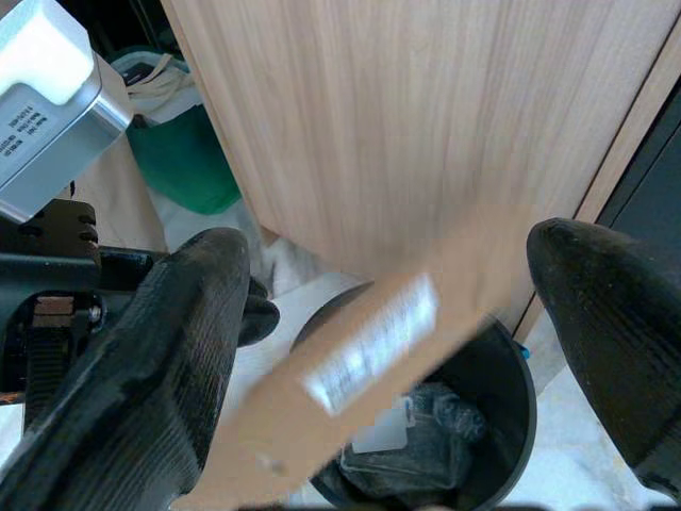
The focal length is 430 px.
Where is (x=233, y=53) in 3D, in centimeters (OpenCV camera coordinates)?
(-13.5, -24.9, 54.7)

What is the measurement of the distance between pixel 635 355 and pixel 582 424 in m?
0.748

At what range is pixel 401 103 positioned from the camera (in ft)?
1.411

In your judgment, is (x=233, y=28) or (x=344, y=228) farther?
(x=344, y=228)

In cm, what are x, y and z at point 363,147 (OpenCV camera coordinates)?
(2.8, -12.2, 51.4)

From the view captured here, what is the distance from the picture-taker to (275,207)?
80.0cm

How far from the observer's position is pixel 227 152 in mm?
757

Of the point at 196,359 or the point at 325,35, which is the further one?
the point at 325,35

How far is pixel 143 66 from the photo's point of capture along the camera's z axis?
1019mm

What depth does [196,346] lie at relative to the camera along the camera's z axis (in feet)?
0.211

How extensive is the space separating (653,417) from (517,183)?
0.375m

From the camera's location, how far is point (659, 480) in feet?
0.212

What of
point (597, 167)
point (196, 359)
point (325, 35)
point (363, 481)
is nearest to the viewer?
point (196, 359)

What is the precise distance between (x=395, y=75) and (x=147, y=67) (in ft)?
2.727

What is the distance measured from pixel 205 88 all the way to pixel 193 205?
396 millimetres

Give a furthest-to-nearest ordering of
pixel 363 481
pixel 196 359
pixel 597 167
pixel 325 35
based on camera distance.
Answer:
1. pixel 363 481
2. pixel 325 35
3. pixel 597 167
4. pixel 196 359

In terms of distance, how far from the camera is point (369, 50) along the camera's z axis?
409 mm

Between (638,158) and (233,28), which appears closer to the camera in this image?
(638,158)

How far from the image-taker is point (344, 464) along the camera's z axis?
2.028 feet

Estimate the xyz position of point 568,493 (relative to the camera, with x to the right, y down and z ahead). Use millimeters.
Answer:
(339, 360, 636)

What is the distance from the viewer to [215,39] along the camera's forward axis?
21.66 inches

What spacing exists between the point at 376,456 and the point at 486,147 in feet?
1.522

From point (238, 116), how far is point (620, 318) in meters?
0.649
